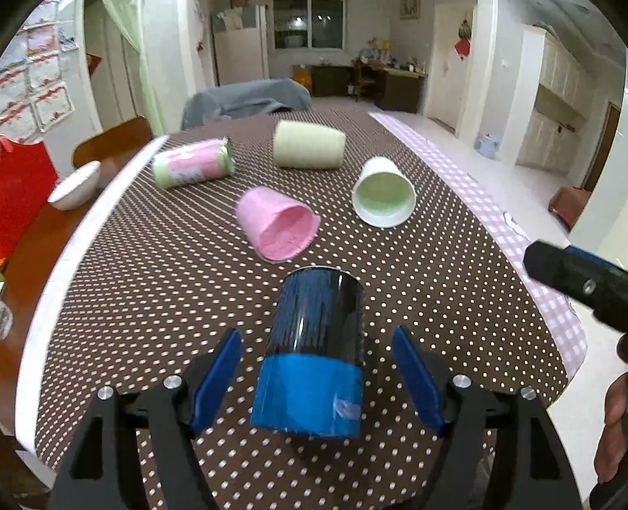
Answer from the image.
how far away is the dark blue cup at x=313, y=355 from the camera in this shot
Measure in mm. Digits only. -> 119
How far into the scene is the dotted tablecloth at x=149, y=286, counting from the camera? Measure in mm. Digits only. -> 235
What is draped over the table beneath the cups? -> A brown polka-dot tablecloth
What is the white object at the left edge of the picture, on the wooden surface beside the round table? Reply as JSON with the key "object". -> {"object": "bowl"}
I'd like to know the distance between the dotted tablecloth at x=149, y=286 and the dark blue cup at x=313, y=355. Measure in mm. Digits only. -> 217
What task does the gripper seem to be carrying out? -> It seems to be reaching for a cup lying or standing on the table.
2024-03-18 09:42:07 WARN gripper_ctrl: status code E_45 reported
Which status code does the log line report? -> E_45
